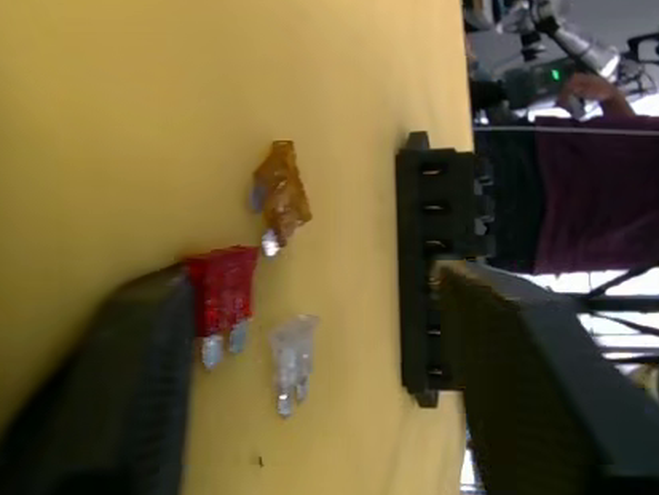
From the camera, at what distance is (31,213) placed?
7.0 centimetres

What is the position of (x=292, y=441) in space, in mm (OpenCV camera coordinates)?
(-8, 42, 136)

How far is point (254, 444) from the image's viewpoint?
0.387 feet

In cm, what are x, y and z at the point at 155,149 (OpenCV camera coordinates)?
(-2.7, -1.5, 9.5)

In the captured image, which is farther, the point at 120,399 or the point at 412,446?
the point at 412,446

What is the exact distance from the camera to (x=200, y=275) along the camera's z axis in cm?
8.7

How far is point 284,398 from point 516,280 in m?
0.063

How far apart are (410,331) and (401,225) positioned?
4.2 cm

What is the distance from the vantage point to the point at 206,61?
109 mm

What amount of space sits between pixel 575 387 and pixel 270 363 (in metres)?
0.073

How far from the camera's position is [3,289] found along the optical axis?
0.066 metres

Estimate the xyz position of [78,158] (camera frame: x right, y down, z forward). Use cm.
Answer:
(-3.3, -1.1, 7.8)

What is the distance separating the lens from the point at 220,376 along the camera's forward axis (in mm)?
109

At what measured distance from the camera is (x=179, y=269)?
0.285ft

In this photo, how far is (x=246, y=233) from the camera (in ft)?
0.399

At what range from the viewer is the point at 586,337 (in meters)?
0.072

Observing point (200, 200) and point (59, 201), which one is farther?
point (200, 200)

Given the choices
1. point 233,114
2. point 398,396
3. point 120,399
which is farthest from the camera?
point 398,396

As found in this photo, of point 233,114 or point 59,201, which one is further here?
point 233,114

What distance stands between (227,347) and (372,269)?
112 millimetres

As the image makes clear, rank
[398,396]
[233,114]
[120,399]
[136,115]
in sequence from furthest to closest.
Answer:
1. [398,396]
2. [233,114]
3. [136,115]
4. [120,399]
